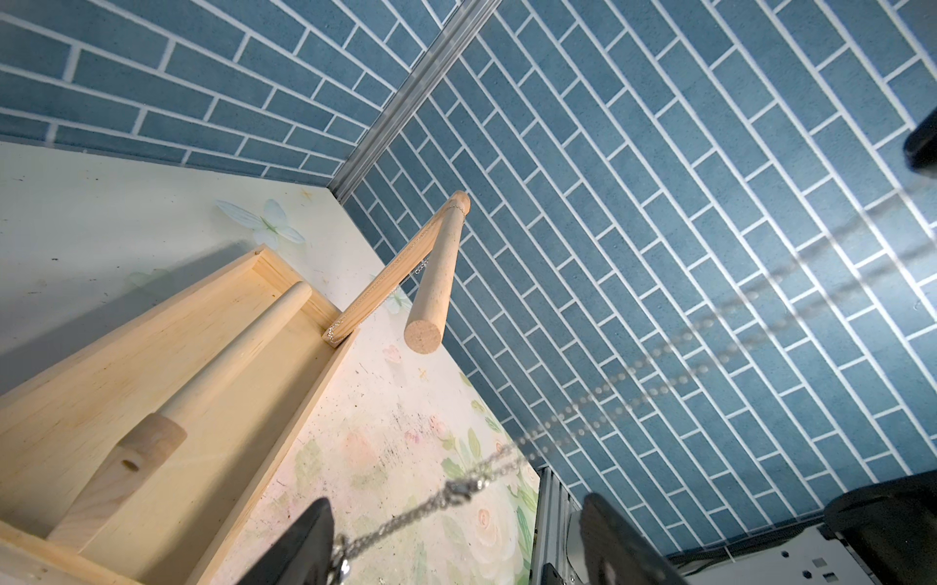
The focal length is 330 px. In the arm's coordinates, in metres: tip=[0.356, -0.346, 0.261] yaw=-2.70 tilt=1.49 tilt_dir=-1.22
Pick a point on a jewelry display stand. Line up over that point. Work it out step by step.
Jewelry display stand: pixel (151, 355)
Spot straight below the gripper: below the image
Error right in the image ≈ -0.119 m
Error up in the image ≈ 0.162 m
Image right, in the arm's axes = (cos(yaw), sin(yaw)) = (cos(-2.70), sin(-2.70)) = (-0.904, -0.427)
Image up, in the arm's axes = (-sin(yaw), cos(yaw)) = (0.427, -0.904)
Move = error right * image right + error up * image up = -0.119 * (-0.904, -0.427) + 0.162 * (0.427, -0.904) = (0.177, -0.096) m
New position = tip + move = (0.356, -0.346) + (0.177, -0.096) = (0.533, -0.442) m
Length of the move = sqrt(0.177^2 + (-0.096)^2) = 0.201 m
Already lined up (within 0.02 m)? 0.201 >= 0.02, so no
